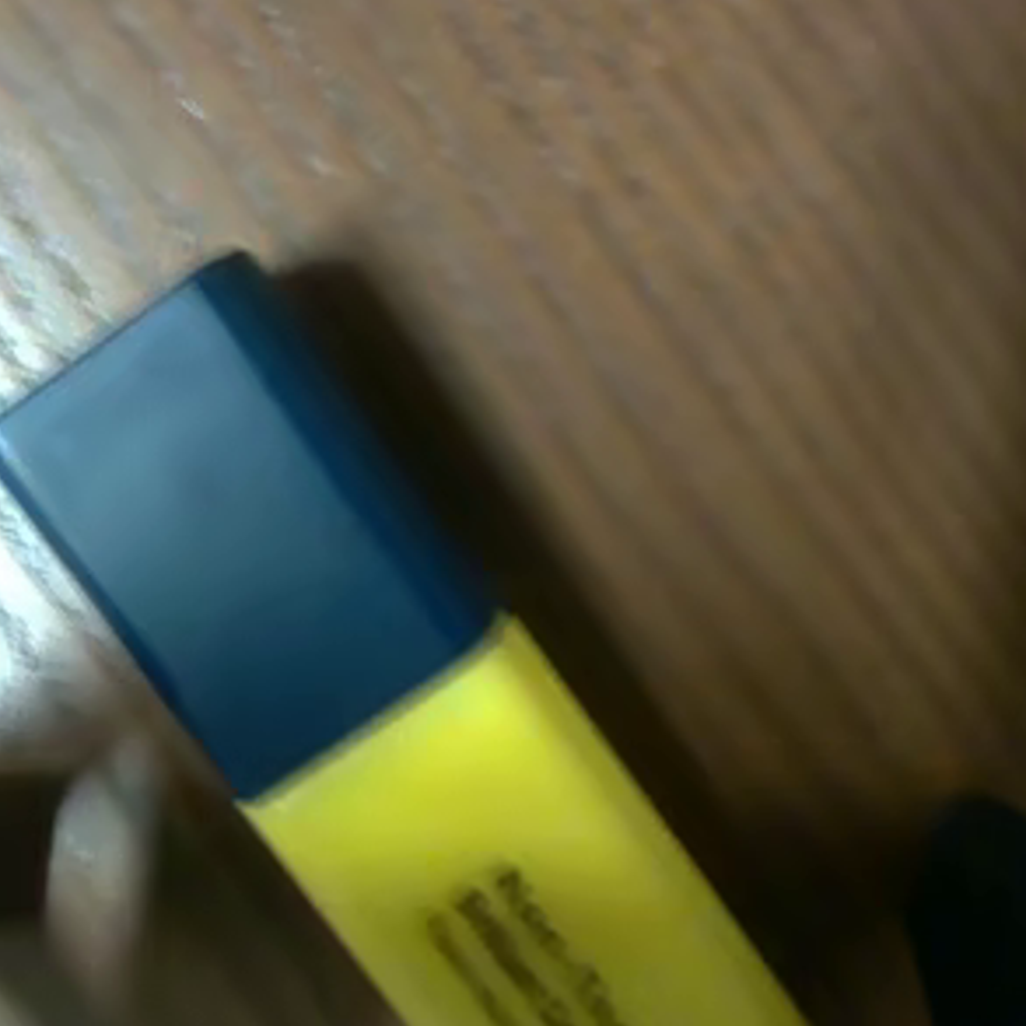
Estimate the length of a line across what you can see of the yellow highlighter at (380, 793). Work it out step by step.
Actual span ≈ 2.4 cm
Opposite edges: (283, 864), (552, 668)
Apparent span = √((552 - 283)² + (864 - 668)²) = 333 px
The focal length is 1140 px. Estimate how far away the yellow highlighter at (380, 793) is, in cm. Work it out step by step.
Depth = focal length × actual span / apparent span = 1140 × 2.4 / 333 = 8.2 cm
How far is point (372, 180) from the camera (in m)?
0.09
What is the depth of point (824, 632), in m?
0.10
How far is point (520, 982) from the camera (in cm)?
8.2
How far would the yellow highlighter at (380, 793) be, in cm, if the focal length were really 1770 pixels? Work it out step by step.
Depth = focal length × actual span / apparent span = 1770 × 2.4 / 333 = 12.8 cm
